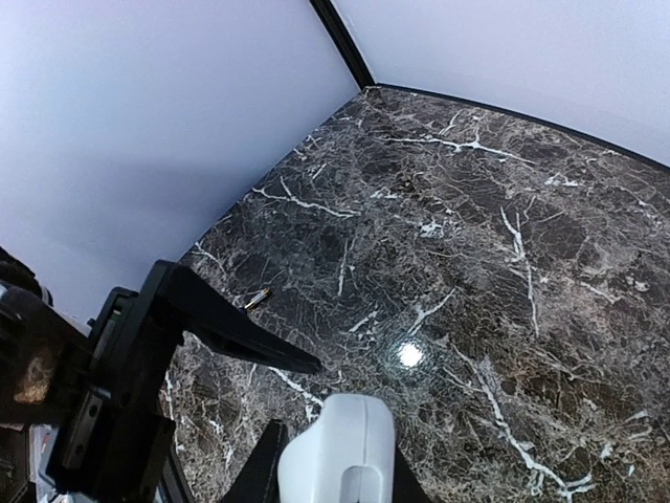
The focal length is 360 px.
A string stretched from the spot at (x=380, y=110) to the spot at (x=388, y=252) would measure 13.6 in.
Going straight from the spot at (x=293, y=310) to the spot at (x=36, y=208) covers 21.0 in.
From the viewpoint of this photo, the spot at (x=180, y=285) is 5.8 in away.
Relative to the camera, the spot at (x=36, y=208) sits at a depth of 20.7 in.
